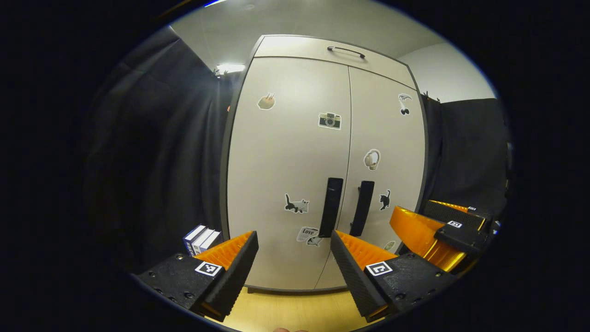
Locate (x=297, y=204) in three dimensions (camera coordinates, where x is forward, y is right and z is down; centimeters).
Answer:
(29.2, 0.6, 8.4)

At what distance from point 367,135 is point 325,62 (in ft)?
0.776

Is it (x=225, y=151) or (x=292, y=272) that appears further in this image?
(x=292, y=272)

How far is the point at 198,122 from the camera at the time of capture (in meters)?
0.726

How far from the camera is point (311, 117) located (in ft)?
0.921

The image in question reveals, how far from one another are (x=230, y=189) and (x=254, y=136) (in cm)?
13.2

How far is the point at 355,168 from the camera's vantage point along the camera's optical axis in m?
0.284

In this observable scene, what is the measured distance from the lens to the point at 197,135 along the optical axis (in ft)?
2.432

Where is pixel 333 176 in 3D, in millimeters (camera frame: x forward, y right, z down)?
(287, 80, 20)

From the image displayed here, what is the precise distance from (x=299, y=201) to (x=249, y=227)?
13.4 centimetres

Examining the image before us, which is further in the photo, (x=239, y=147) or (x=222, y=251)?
(x=239, y=147)

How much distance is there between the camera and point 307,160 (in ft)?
0.935

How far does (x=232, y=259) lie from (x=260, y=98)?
312 mm

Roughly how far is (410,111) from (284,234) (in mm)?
479

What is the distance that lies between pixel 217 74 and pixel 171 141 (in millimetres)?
686

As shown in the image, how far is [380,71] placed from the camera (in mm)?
275

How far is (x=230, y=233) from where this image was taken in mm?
292

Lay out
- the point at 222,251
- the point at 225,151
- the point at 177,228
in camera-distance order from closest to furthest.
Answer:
the point at 222,251, the point at 225,151, the point at 177,228

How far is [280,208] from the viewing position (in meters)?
0.292

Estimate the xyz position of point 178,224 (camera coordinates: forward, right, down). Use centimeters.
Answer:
(58.0, -64.9, 35.9)

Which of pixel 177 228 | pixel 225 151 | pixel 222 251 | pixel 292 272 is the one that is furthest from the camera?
pixel 177 228

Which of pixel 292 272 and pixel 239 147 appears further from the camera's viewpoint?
pixel 292 272

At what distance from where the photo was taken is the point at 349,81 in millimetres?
279
